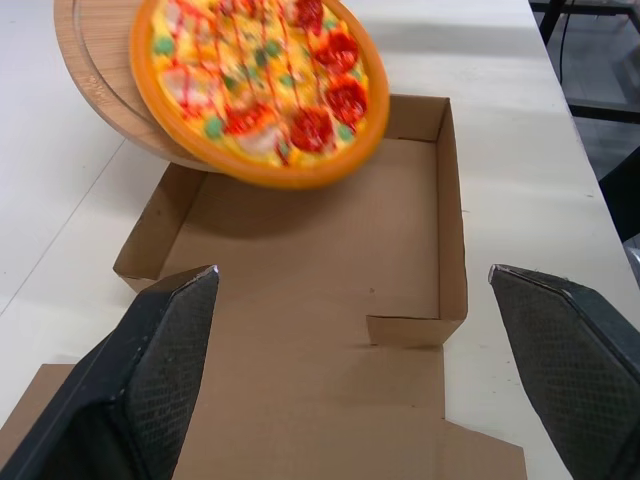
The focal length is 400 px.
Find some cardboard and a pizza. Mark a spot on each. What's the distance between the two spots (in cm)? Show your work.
Cardboard: pixel (345, 269), depth ≈ 25.0 cm
Pizza: pixel (263, 77), depth ≈ 24.6 cm
Offset in the image plane ≈ 13.1 cm
Depth offset = 25.0 − 24.6 = 0.4 cm
Distance = √(offset in the image plane² + depth offset²) = √(13.1² + 0.4²) = 13.1 cm
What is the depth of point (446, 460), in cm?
18.9
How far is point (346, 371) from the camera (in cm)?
21.6
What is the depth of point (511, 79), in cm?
39.4
